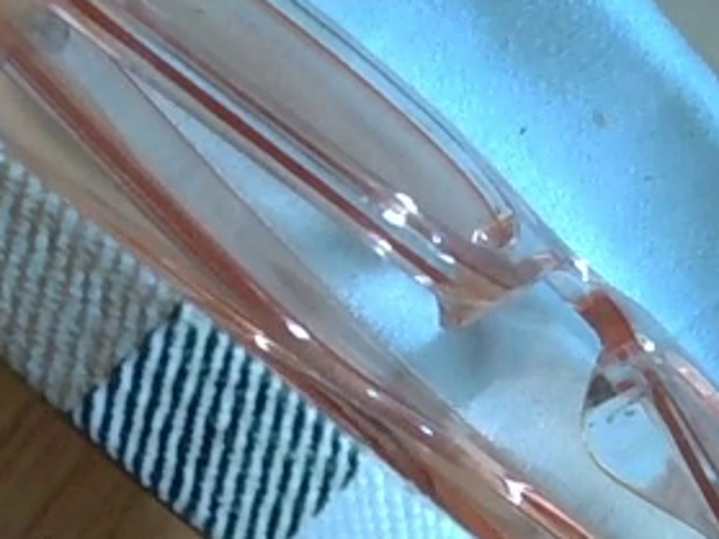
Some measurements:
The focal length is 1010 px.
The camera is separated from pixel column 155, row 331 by 60 mm.
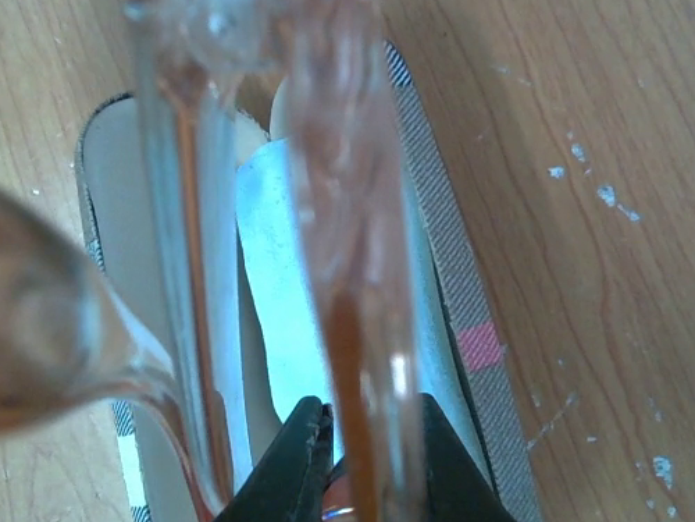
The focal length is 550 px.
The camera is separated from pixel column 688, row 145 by 163 mm.
